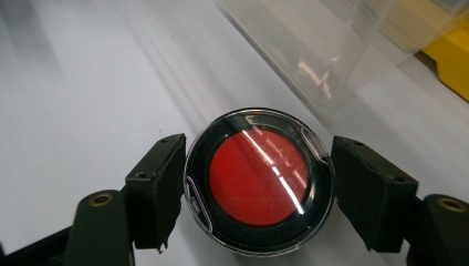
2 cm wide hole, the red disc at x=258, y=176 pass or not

No.

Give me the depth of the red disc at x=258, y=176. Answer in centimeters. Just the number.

9

